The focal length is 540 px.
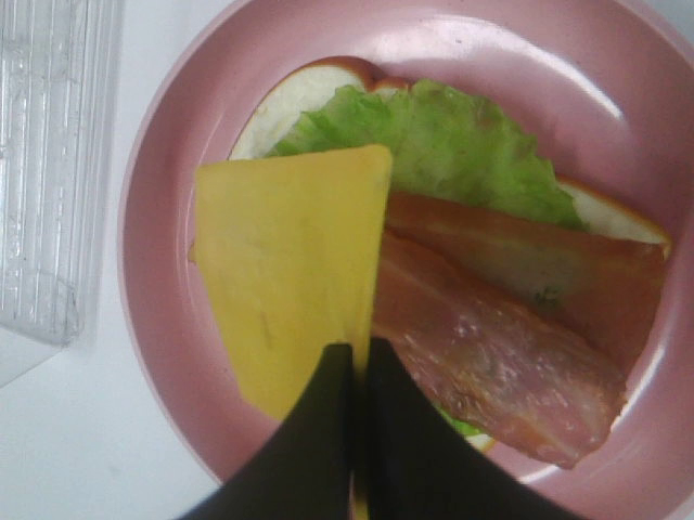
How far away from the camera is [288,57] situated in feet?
0.618

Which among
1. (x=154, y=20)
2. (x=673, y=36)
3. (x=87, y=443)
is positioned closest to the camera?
(x=673, y=36)

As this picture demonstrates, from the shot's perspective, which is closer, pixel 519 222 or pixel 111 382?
pixel 519 222

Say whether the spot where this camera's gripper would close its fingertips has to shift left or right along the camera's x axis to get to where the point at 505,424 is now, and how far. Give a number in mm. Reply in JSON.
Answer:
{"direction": "right", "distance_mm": 47}

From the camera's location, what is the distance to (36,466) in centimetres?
28.2

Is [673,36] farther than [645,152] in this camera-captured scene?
No

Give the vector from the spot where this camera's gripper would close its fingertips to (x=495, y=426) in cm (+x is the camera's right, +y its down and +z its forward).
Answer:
(4.4, 2.4, 4.2)

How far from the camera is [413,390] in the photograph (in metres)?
0.094

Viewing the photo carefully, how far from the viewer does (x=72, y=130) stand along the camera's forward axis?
23.6 centimetres

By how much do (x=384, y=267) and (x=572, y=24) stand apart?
0.088 m

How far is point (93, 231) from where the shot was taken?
0.243 m

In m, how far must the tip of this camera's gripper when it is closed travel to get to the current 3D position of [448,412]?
0.063

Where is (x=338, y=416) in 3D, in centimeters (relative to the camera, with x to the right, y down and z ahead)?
(-0.1, 2.8, 8.6)

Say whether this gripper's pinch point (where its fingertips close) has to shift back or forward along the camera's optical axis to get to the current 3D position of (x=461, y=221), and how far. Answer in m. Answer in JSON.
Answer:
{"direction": "forward", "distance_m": 0.040}

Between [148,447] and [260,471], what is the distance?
0.213 meters

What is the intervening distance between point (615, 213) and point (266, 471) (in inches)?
4.87

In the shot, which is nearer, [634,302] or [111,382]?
[634,302]

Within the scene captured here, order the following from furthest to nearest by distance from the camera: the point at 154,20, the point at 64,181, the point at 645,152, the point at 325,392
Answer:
the point at 64,181 → the point at 154,20 → the point at 645,152 → the point at 325,392

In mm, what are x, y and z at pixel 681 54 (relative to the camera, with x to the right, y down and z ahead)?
(83, -46, 135)

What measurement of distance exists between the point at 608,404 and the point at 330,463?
0.342ft

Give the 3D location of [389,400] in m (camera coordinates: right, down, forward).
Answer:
(0.007, 0.027, 0.091)

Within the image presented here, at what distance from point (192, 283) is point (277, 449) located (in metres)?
0.151

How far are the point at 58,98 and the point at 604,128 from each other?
0.708 feet

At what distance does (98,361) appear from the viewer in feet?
0.840

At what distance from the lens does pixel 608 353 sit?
148mm

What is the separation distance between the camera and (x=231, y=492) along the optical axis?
0.067 meters

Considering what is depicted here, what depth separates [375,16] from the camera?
0.178 m
